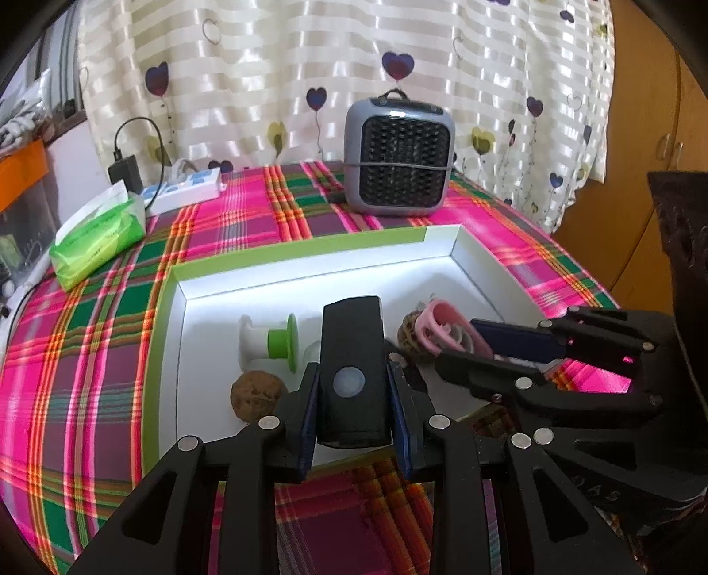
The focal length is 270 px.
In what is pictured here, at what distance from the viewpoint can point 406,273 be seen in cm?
22.4

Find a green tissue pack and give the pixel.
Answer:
(98, 230)

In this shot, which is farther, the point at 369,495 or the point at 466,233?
the point at 466,233

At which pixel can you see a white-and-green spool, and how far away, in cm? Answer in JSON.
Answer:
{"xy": [270, 343], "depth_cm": 14.0}

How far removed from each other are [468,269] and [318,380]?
0.176 m

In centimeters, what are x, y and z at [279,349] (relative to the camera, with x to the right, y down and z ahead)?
(-4.0, 2.6, 14.1)

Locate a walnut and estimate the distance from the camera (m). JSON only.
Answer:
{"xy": [257, 396], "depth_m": 0.119}

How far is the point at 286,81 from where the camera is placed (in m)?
0.330

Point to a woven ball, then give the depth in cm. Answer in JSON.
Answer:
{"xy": [409, 336], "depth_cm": 15.3}

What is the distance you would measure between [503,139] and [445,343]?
696 millimetres

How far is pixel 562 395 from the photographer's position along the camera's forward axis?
0.072 meters

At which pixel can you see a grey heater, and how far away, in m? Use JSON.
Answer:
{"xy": [398, 177], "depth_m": 0.261}

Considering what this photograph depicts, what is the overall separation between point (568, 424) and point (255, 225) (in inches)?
11.88

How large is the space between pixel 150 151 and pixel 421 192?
17.24 inches

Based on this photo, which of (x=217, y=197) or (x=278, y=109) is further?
(x=278, y=109)

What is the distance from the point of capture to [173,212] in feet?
0.984

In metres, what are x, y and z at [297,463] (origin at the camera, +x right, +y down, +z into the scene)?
(-0.016, 0.046, 0.066)

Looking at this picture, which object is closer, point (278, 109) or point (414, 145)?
point (414, 145)

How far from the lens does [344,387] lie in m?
0.103

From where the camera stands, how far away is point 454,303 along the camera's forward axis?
0.202 metres

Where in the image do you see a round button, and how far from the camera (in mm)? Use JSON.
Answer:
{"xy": [349, 382], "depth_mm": 104}

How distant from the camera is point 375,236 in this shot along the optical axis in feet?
0.671

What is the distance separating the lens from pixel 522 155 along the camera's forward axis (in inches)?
24.78
